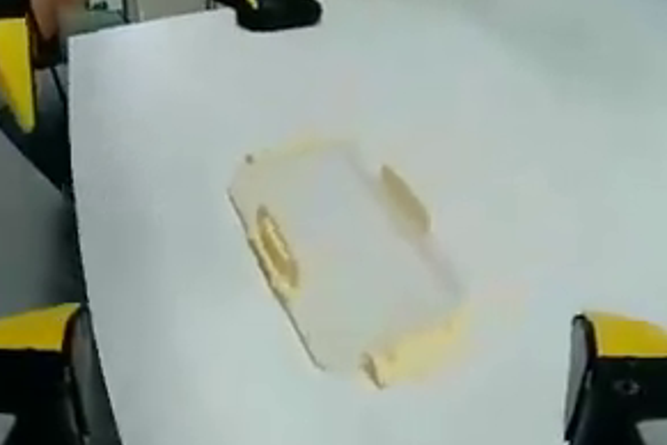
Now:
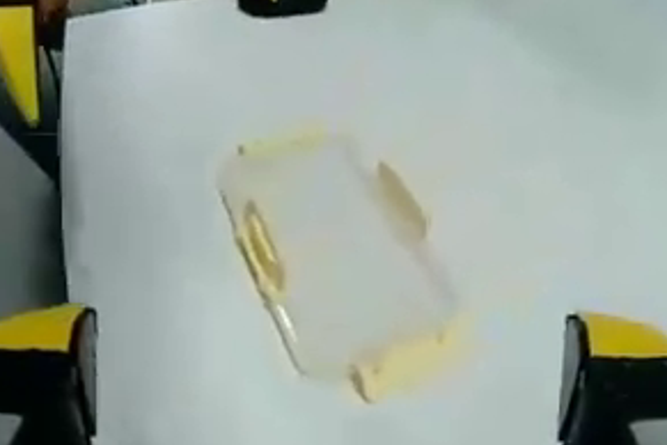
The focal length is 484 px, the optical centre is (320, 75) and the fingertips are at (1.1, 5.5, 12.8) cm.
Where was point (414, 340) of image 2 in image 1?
[424, 329]
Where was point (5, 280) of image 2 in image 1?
[22, 288]
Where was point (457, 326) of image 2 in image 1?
[463, 316]
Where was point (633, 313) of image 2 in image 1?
[637, 311]
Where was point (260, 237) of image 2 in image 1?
[272, 238]
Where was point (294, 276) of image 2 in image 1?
[308, 274]
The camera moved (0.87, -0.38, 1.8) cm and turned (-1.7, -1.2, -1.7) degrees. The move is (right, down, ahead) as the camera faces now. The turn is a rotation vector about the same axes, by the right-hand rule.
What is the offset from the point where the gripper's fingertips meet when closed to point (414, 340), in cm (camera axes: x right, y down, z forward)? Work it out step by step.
Same point in image 1: (424, 329)
Lens distortion: too large to triangulate
Depth ~ 24.5 cm
Right of the camera ~ 5.4 cm
Down from the camera ~ 15.3 cm
Offset = (right, down, depth) - fingertips = (5.4, 15.3, 24.5) - (1.1, 5.5, 12.8) = (4.3, 9.8, 11.7) cm
Would the fingertips close on that exact spot? no
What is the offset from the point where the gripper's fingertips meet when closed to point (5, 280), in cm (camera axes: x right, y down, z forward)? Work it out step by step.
Same point in image 1: (22, 288)
Lens distortion: too large to triangulate
Depth ~ 22.4 cm
Right of the camera ~ -18.7 cm
Down from the camera ~ 12.3 cm
Offset = (right, down, depth) - fingertips = (-18.7, 12.3, 22.4) - (1.1, 5.5, 12.8) = (-19.8, 6.8, 9.6) cm
Would the fingertips close on that exact spot? no
